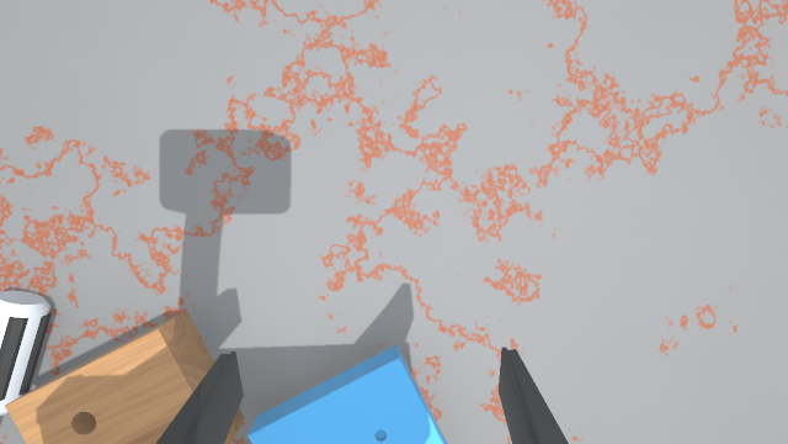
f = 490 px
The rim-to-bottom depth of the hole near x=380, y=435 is 0.3 cm.
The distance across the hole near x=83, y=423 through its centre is 1.0 cm.
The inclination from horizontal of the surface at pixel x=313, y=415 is 0°.
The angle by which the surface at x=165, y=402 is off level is 0°.
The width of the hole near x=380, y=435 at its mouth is 0.5 cm.
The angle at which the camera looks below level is 86°.
